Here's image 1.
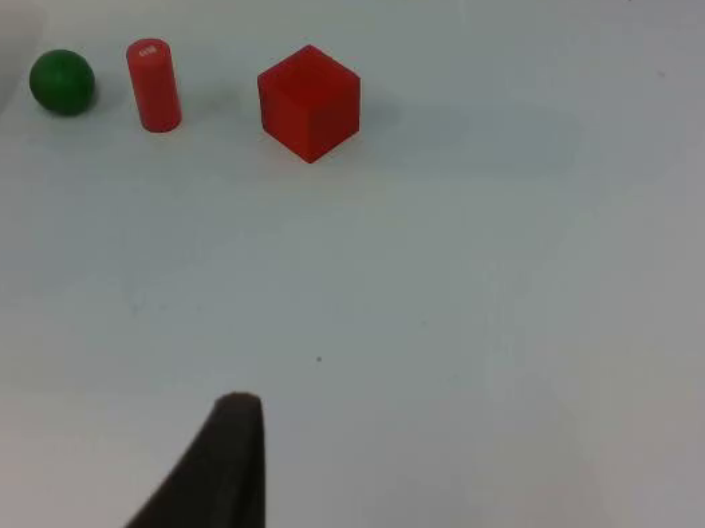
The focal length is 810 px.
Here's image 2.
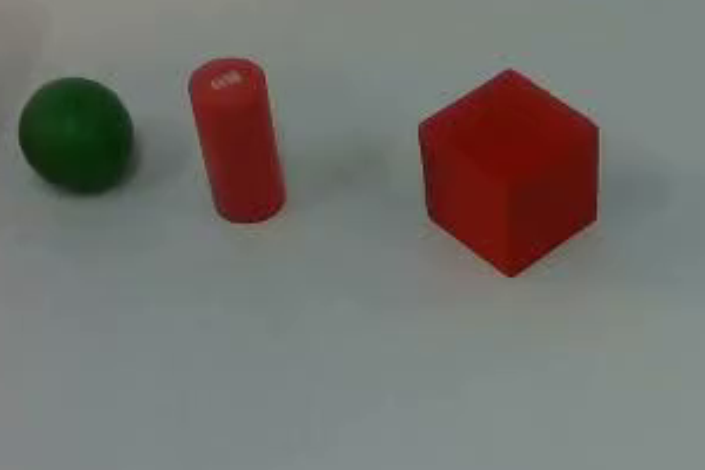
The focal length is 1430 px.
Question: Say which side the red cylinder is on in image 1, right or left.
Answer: left

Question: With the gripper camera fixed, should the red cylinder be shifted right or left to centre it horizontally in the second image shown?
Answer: right

